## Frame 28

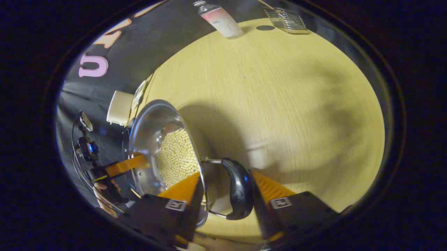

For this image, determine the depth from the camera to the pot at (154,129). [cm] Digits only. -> 24.9
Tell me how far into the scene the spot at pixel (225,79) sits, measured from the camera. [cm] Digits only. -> 20.4
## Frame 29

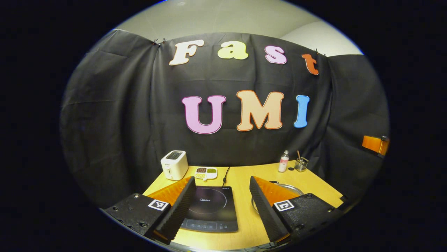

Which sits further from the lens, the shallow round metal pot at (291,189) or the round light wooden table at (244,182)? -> round light wooden table
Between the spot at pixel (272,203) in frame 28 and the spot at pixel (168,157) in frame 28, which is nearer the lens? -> spot at pixel (272,203) in frame 28
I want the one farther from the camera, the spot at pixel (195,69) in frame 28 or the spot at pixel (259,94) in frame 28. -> spot at pixel (195,69) in frame 28
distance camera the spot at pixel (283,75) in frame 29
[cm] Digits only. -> 68.0
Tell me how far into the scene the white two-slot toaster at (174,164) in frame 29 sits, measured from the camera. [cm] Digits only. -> 57.6
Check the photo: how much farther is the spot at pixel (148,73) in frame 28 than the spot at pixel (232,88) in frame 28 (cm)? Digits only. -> 24.8
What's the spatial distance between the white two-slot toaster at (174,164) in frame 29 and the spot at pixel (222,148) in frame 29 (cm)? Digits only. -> 35.5
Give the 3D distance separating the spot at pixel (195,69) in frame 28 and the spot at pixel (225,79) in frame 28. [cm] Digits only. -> 11.5
